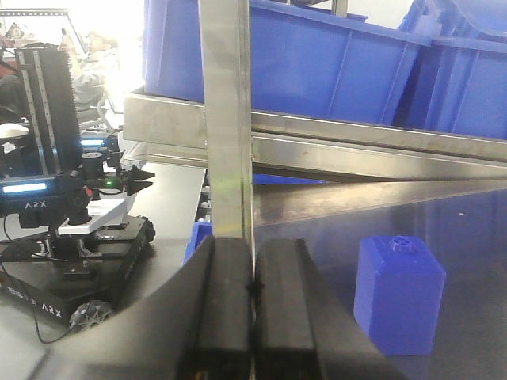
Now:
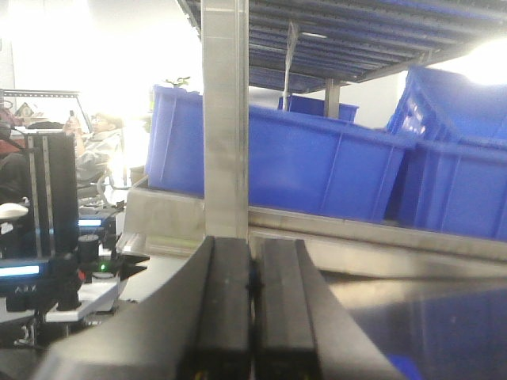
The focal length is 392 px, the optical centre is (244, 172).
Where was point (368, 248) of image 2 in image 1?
[375, 150]
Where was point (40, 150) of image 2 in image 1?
[32, 67]
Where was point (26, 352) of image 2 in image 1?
[44, 264]
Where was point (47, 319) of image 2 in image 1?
[60, 232]
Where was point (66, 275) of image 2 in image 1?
[73, 191]
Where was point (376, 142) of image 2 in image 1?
[389, 38]
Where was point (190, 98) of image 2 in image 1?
out of view
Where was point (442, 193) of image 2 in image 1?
[456, 92]
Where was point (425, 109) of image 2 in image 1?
[442, 3]
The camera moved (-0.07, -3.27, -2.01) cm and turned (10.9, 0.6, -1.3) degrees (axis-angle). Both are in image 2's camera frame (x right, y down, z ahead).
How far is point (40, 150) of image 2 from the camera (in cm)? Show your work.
In image 1: (32, 67)
Lens distortion: small
Without the rotation = (32, 67) rotated by (-10.9, -0.6, 1.3) degrees = (35, 139)
Parallax in y = 139 - 150 = -11 px
Pixels from centre = 139 - 172 = -33 px
Depth = (focal length * move down - pixels from centre * move ahead) / parallax = (392 * (-3.27) - (-33) * (-2.01)) / (-11) = (-1281.84 - 66.33) / (-11) = -1348.17 / (-11) = 122.6 cm
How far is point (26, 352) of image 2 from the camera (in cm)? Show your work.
In image 1: (44, 264)
Lens distortion: small
Without the rotation = (44, 264) rotated by (-10.9, -0.6, 1.3) degrees = (22, 343)
Parallax in y = 343 - 352 = -9 px, too small to triangulate
Depth: about 129.3 cm
